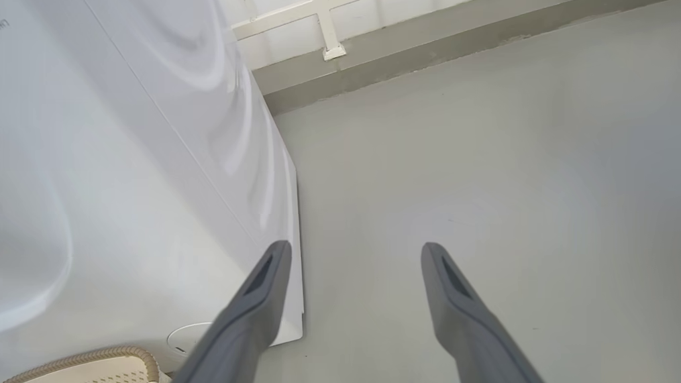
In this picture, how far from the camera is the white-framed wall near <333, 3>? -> 92.6 centimeters
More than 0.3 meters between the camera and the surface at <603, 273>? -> Yes
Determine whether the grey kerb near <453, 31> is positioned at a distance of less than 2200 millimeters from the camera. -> Yes
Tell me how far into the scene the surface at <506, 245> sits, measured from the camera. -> 48.3 centimeters
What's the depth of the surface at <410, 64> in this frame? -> 95.4 centimeters
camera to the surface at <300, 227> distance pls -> 63.8 centimeters
